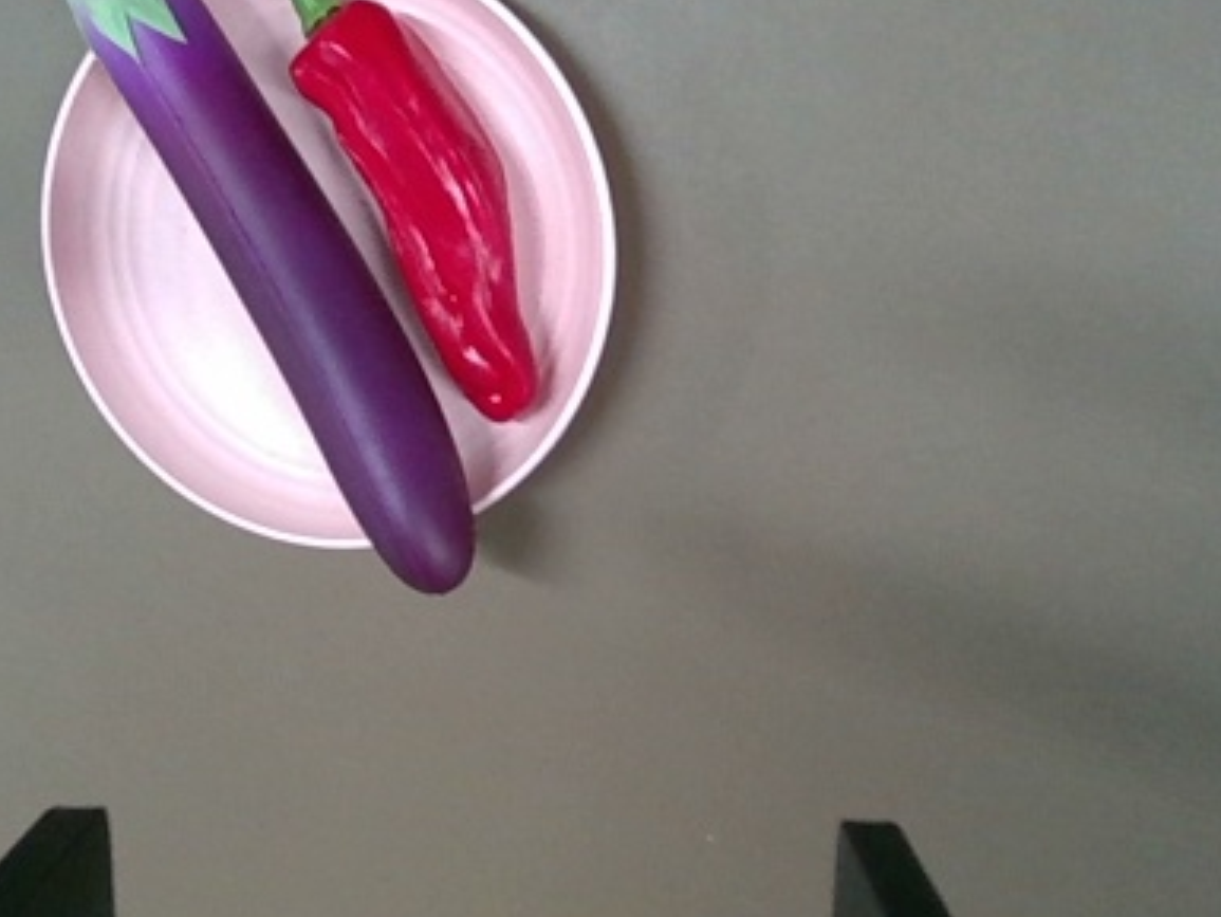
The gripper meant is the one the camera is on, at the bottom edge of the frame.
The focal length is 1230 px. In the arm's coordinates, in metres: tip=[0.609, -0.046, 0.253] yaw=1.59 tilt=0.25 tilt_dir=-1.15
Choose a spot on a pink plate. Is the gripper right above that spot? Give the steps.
Pink plate: pixel (160, 398)
Where the gripper would land: (695, 471)
Error right in the image ~ -0.188 m
Error up in the image ~ 0.024 m
Image right, in the arm's axes = (cos(yaw), sin(yaw)) = (cos(1.59), sin(1.59)) = (-0.019, 1.000)
Image up, in the arm's axes = (-sin(yaw), cos(yaw)) = (-1.000, -0.019)
Move = error right * image right + error up * image up = -0.188 * (-0.019, 1.000) + 0.024 * (-1.000, -0.019) = (-0.020, -0.188) m
Goal = tip + move = (0.609, -0.046) + (-0.020, -0.188) = (0.589, -0.234) m
Distance to move = sqrt((-0.020)**2 + (-0.188)**2) = 0.189 m
Lined up (within 0.02 m)? 0.189 >= 0.02, so no
